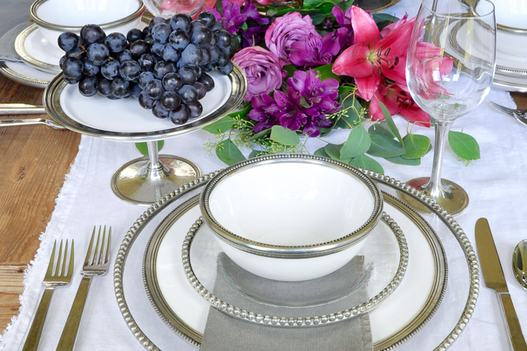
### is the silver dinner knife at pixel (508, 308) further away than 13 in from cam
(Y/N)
Y

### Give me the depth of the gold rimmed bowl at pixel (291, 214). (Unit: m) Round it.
Roughly 0.82 m from the viewpoint.

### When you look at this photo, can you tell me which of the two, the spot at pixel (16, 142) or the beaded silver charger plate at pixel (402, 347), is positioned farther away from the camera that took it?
the spot at pixel (16, 142)

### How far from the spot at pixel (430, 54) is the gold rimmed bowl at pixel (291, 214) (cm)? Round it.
That's roughly 20 cm.

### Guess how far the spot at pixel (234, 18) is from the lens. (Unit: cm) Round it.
It's about 107 cm away.

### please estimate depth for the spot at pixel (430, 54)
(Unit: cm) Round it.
Around 85 cm.

